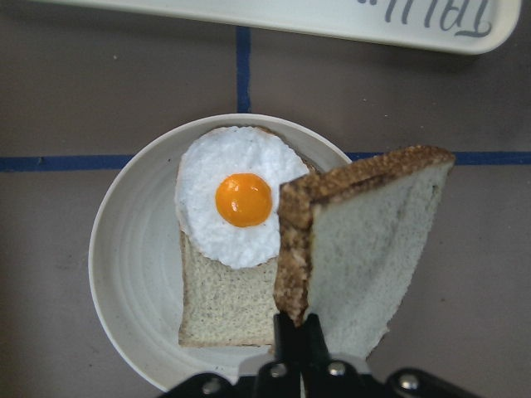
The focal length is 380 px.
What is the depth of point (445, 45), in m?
0.277
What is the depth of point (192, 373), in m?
0.271
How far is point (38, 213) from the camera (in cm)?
26.4
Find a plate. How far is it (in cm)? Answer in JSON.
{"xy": [135, 269], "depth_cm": 26.4}
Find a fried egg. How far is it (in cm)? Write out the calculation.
Pixel: (235, 167)
Endpoints: (210, 258), (258, 127)
Apparent span = sqrt((258 - 210)**2 + (258 - 127)**2) = 140 px
True span ~ 9.1 cm
Distance from the camera = focal length * true span / apparent span = 380 * 9.1 / 140 = 24.7 cm
